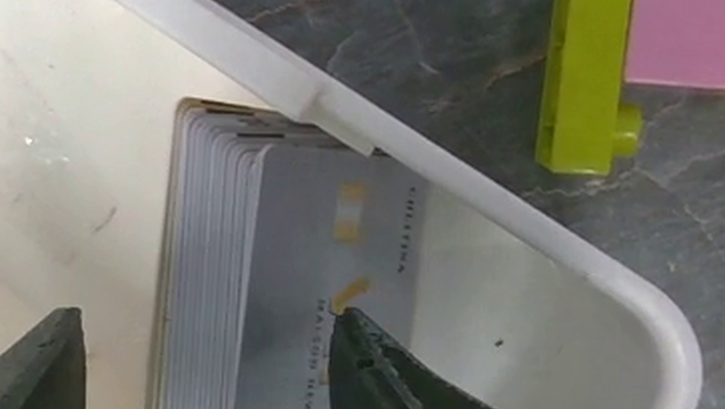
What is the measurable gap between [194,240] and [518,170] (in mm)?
88

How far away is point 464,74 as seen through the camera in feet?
0.618

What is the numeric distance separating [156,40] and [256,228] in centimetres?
9.0

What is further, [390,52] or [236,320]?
[390,52]

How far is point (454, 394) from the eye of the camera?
0.107 m

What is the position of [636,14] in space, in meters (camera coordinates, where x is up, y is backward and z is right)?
(0.031, -0.153, 0.044)

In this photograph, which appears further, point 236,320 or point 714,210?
point 714,210

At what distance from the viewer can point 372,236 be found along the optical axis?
14.7cm

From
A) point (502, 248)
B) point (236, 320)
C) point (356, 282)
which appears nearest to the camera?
point (236, 320)

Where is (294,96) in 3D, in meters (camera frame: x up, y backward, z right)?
(0.016, -0.129, -0.010)

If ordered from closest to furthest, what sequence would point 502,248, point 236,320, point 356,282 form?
point 236,320, point 356,282, point 502,248

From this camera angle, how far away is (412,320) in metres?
0.173

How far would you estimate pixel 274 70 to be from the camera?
0.129 metres

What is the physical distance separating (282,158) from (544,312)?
0.269 feet

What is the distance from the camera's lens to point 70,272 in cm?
19.9

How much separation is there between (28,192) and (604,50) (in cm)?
13.0

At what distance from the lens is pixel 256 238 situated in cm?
12.0

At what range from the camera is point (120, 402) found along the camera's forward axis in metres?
0.192

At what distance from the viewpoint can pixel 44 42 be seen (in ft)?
0.641

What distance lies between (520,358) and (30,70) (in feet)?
0.419

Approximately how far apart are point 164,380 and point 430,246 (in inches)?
2.52

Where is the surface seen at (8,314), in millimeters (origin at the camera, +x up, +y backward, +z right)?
(-26, -191, -83)

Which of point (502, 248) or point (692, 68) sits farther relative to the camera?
point (502, 248)
